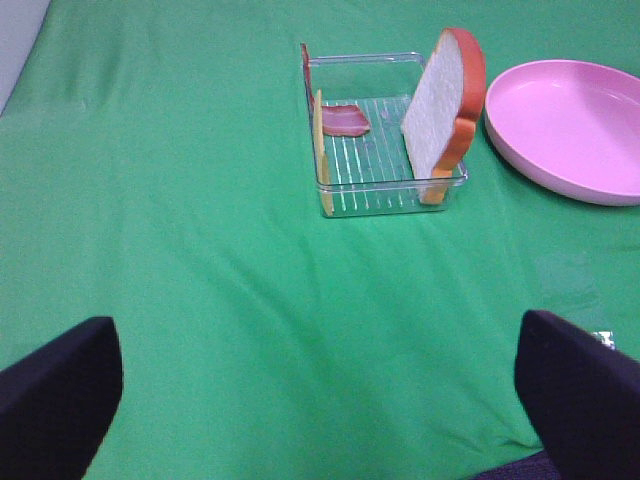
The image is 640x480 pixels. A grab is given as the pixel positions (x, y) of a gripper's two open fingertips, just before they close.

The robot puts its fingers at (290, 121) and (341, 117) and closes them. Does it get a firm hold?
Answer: Yes

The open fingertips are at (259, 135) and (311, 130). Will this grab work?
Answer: No

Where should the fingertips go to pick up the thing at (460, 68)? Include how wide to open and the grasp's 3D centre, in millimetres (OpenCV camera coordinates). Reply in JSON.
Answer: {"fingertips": [[299, 107], [347, 126]], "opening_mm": 52, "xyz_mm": [5, -95, 465]}

